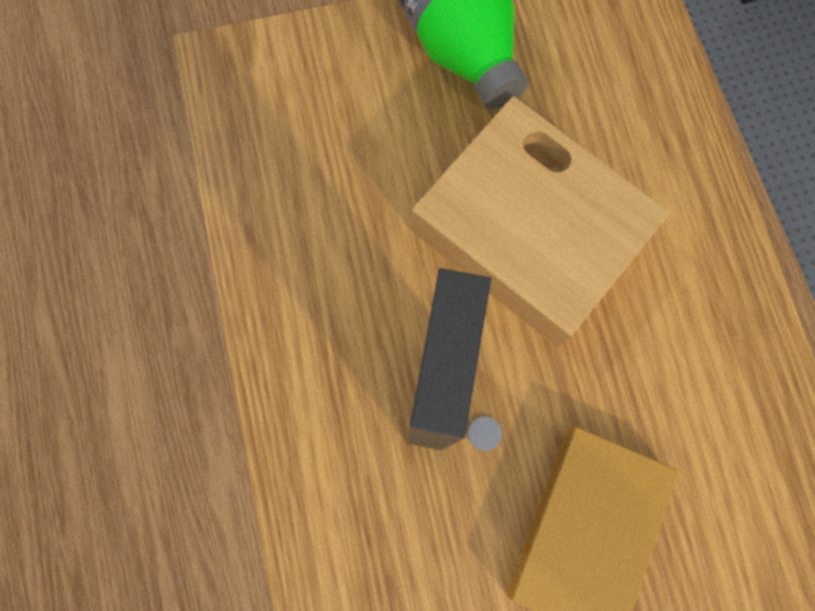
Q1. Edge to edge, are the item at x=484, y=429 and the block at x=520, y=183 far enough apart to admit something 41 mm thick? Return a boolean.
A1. true

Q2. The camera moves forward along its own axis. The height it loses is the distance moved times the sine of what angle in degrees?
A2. 77 deg

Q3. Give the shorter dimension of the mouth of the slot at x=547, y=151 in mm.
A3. 17 mm

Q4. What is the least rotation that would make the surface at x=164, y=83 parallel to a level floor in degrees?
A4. 0 deg

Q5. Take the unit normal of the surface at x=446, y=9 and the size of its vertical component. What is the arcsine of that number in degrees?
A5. 56 deg

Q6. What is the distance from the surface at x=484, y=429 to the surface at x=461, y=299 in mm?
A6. 170 mm

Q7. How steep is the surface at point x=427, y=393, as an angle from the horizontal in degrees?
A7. 0 deg

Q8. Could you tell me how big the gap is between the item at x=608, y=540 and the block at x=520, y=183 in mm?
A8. 48 mm

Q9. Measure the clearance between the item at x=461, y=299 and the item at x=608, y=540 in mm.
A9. 64 mm

